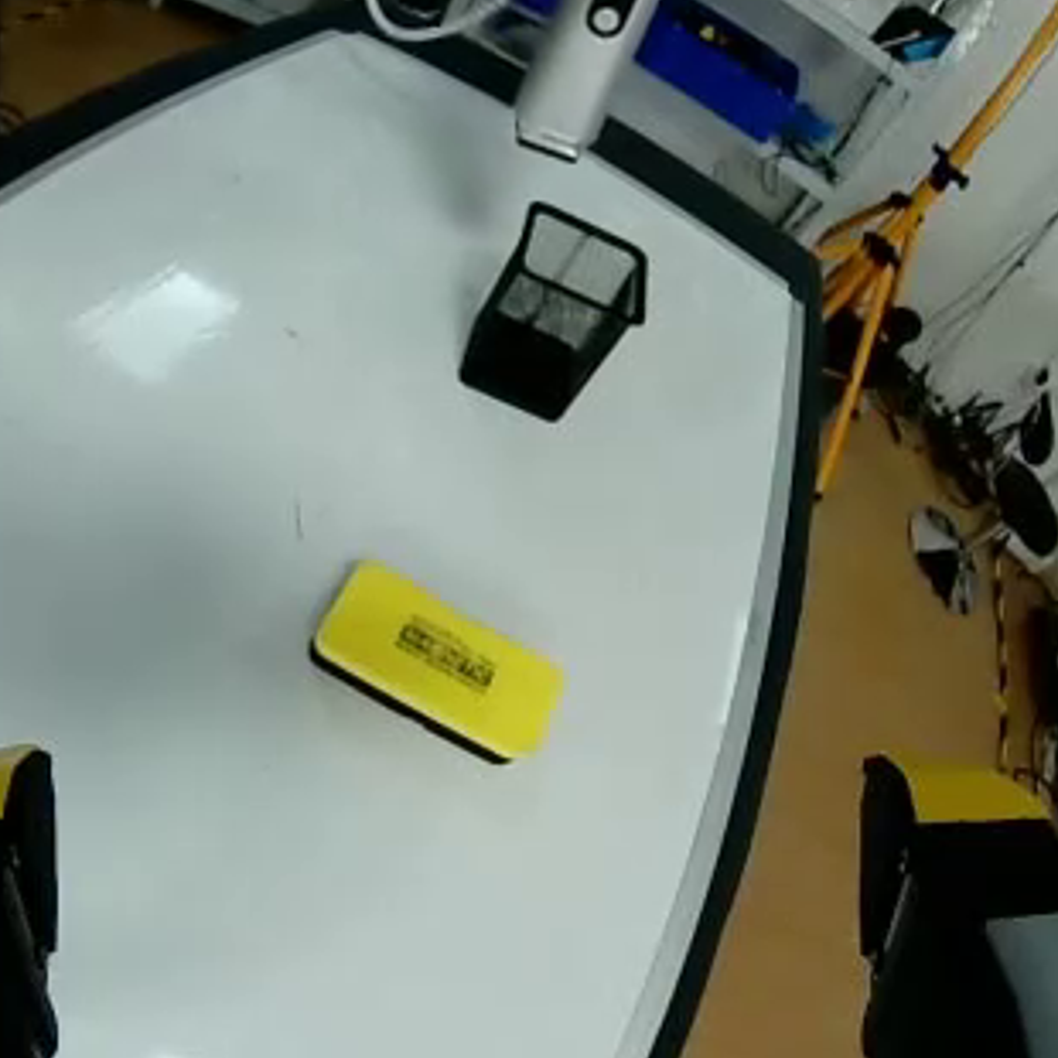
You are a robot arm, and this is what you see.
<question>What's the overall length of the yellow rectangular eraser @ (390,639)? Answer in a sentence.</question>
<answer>Based on the photo, the length of the yellow rectangular eraser @ (390,639) is estimated at 11 cm.</answer>
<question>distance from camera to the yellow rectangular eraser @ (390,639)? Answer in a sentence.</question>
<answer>Along the camera's viewing axis, the yellow rectangular eraser @ (390,639) is 30 cm out.</answer>
